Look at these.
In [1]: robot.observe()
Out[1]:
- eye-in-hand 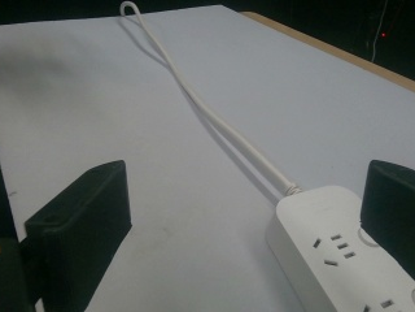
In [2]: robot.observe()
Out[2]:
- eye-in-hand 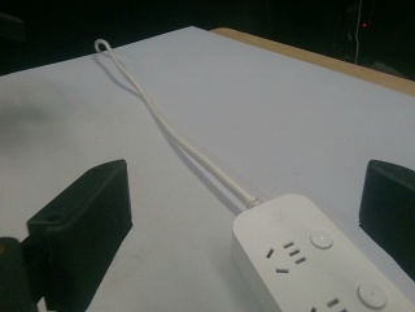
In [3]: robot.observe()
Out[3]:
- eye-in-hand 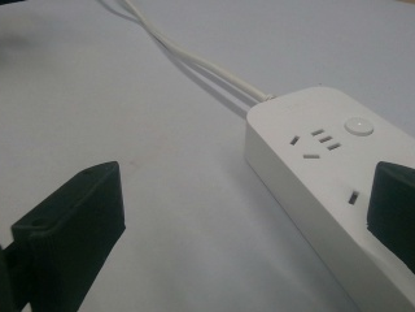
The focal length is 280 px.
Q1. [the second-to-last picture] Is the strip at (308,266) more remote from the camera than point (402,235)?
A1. Yes

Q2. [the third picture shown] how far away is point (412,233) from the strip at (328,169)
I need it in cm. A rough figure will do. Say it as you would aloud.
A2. Five centimetres

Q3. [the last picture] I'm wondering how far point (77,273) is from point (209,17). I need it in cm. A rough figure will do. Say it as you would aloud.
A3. Thirty-seven centimetres

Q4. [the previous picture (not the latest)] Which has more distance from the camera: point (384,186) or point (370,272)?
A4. Point (370,272)

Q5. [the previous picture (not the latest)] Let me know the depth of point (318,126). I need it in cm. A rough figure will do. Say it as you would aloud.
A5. Thirty-four centimetres

